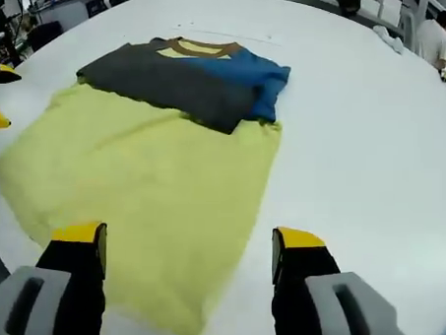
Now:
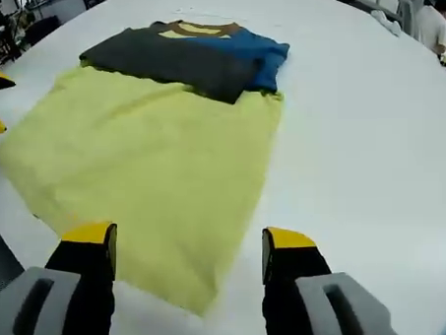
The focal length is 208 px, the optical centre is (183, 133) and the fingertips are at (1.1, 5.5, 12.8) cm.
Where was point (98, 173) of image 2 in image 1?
[93, 201]
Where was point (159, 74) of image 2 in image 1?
[155, 98]
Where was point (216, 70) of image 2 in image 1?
[213, 97]
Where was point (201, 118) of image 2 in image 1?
[197, 149]
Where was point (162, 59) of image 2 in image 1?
[160, 82]
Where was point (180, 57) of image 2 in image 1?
[178, 81]
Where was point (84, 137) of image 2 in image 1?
[79, 161]
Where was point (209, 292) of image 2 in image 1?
[199, 322]
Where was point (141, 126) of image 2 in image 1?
[136, 154]
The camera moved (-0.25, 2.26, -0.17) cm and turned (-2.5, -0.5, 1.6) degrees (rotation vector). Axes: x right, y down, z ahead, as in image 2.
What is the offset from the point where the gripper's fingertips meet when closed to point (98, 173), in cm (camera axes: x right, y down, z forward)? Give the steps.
Match in image 1: (93, 201)
Lens distortion: too large to triangulate
Depth ≈ 19.3 cm
Right of the camera ≈ -8.5 cm
Down from the camera ≈ 4.0 cm
Offset = (right, down, depth) - fingertips = (-8.5, 4.0, 19.3) - (1.1, 5.5, 12.8) = (-9.6, -1.5, 6.5) cm
Would closing now pinch that exact spot? no
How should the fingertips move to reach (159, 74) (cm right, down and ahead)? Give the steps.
Match in image 1: (155, 98)
Lens distortion: too large to triangulate
Depth ≈ 27.6 cm
Right of the camera ≈ -3.4 cm
Down from the camera ≈ -8.1 cm
Offset = (right, down, depth) - fingertips = (-3.4, -8.1, 27.6) - (1.1, 5.5, 12.8) = (-4.5, -13.6, 14.8) cm
Would closing now pinch that exact spot? no
